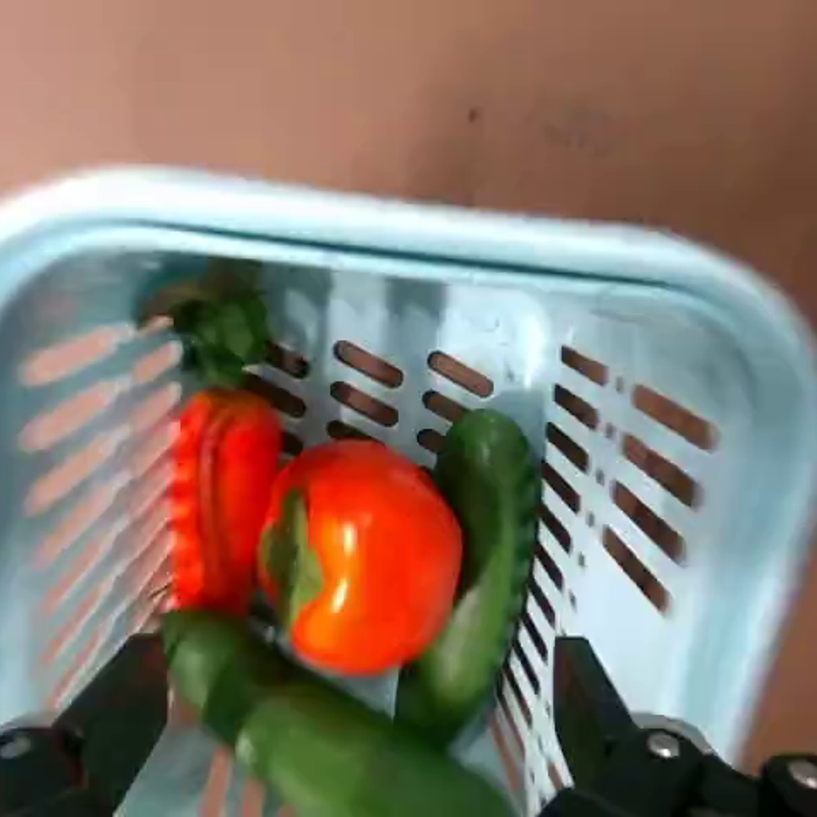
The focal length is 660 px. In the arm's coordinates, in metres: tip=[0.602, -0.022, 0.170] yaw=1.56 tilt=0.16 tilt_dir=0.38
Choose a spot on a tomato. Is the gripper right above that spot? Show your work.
Tomato: pixel (361, 540)
Where the gripper would land: (362, 510)
Error right in the picture ≈ 0.000 m
Error up in the picture ≈ -0.010 m
Picture right, in the arm's axes = (cos(yaw), sin(yaw)) = (cos(1.56), sin(1.56)) = (0.011, 1.000)
Picture up, in the arm's axes = (-sin(yaw), cos(yaw)) = (-1.000, 0.011)
Move = error right × picture right + error up × picture up = 0.000 × (0.011, 1.000) + (-0.010) × (-1.000, 0.011) = (0.010, 0.000) m
Target = tip + move = (0.602, -0.022) + (0.010, 0.000) = (0.612, -0.022) m
Distance to move = √(0.010² + 0.000²) = 0.010 m
Lined up (within 0.02 m)? 0.010 < 0.02, so yes
